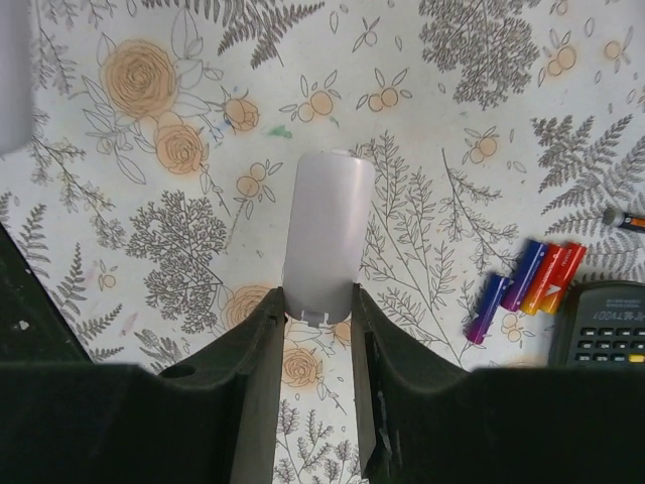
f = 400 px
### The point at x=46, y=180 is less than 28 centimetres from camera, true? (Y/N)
Y.

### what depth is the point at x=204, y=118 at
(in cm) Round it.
Approximately 22 centimetres.

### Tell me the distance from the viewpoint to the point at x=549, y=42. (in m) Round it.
Approximately 0.21 metres.

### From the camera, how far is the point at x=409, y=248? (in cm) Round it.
Approximately 23 centimetres.

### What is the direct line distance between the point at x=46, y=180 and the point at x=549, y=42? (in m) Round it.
Approximately 0.29 metres.

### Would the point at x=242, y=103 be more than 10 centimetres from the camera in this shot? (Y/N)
Y.

